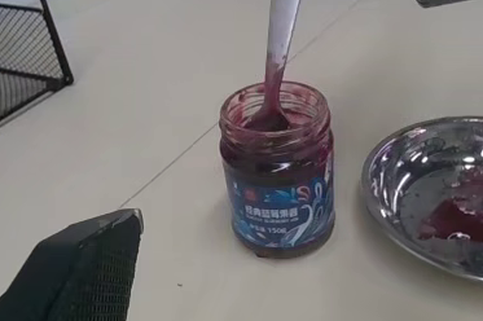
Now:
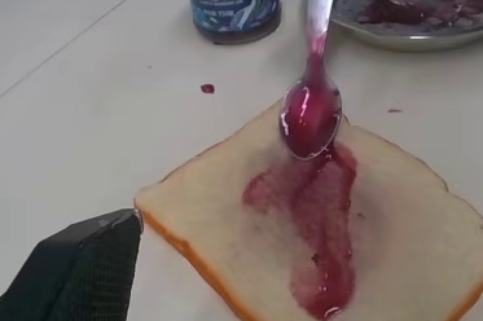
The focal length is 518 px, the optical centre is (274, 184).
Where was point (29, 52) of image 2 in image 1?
hidden
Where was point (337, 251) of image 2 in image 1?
out of view
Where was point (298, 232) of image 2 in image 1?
out of view
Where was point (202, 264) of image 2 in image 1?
out of view
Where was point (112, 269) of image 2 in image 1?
on the gripper
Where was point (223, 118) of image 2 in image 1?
out of view
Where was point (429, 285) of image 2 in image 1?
out of view
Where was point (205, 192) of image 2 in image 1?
out of view
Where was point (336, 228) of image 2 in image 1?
out of view
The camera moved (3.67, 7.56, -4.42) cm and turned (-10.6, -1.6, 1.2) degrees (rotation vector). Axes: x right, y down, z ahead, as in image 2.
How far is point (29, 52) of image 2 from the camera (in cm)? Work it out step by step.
Same point in image 1: hidden, so can't triangulate
Estimated depth ~ 34.4 cm
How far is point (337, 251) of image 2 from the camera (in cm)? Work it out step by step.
Same point in image 1: out of view, so can't triangulate
Estimated depth ~ 19.8 cm
